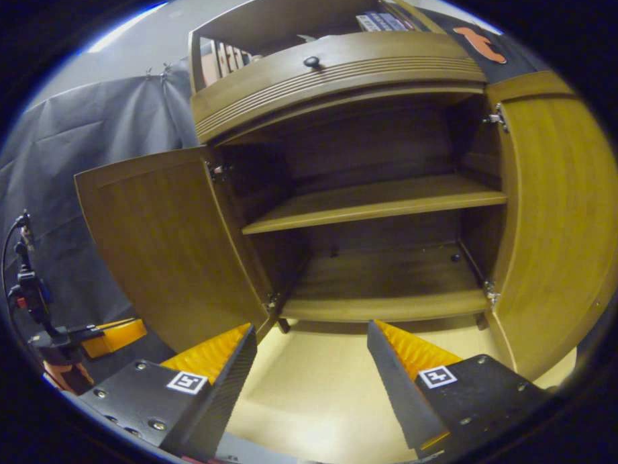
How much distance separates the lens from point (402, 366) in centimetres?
7.8

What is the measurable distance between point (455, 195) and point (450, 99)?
0.711 feet

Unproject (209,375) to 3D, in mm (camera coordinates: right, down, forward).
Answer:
(-47, 76, 72)

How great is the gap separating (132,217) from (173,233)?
0.084 metres

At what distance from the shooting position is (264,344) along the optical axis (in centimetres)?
56.6

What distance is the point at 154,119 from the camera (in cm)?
67.4

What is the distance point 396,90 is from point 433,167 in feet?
1.195

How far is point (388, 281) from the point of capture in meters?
0.559

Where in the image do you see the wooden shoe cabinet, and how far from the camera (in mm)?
(388, 307), 463 mm

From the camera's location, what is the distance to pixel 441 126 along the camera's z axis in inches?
18.05

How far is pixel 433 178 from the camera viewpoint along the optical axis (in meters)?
0.488

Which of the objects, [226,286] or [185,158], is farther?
[226,286]

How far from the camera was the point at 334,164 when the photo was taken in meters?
0.615

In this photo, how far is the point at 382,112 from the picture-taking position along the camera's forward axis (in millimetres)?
496

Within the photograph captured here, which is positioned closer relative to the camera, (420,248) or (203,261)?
(203,261)

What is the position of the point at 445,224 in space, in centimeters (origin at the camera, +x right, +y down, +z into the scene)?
(44.2, -3.0, 60.4)

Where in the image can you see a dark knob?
(313, 61)

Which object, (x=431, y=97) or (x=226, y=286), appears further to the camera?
(x=226, y=286)

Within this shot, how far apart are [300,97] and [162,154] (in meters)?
0.250
